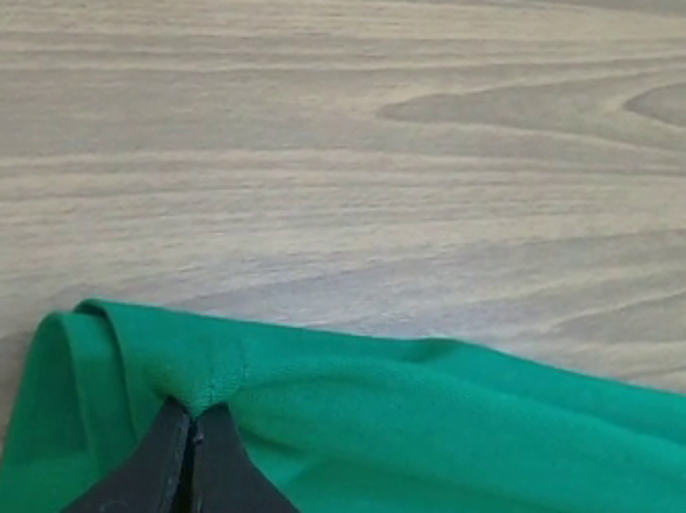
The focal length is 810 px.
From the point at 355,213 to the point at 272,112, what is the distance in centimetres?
3.7

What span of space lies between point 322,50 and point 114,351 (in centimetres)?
11.7

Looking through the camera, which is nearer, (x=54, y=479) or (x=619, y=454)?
(x=54, y=479)

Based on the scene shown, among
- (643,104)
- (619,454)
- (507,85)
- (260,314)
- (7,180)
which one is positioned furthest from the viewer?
(643,104)

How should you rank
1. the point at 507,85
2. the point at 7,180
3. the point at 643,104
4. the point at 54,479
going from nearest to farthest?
the point at 54,479 < the point at 7,180 < the point at 507,85 < the point at 643,104

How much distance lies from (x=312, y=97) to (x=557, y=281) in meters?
0.098

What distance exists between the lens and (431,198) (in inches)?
9.93

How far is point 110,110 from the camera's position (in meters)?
0.211

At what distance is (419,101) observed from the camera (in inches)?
10.18

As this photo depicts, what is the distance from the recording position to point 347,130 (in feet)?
0.801

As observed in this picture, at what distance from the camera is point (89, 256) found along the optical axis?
0.199 meters

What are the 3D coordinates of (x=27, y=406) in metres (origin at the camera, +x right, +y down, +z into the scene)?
(-0.073, 0.035, 0.178)

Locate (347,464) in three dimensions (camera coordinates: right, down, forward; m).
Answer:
(0.001, 0.054, 0.208)

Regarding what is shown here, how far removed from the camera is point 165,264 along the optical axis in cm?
20.8

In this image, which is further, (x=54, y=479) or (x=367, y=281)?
(x=367, y=281)

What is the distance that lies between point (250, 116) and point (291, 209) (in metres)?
0.029

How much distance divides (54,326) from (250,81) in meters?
0.092

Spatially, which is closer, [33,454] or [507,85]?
[33,454]

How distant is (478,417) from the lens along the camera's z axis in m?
0.217

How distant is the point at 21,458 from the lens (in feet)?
0.572

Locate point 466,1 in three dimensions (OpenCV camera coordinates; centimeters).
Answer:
(3.9, -8.3, 27.7)

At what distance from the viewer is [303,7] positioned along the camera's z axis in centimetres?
24.7

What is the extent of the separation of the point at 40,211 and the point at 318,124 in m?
0.085
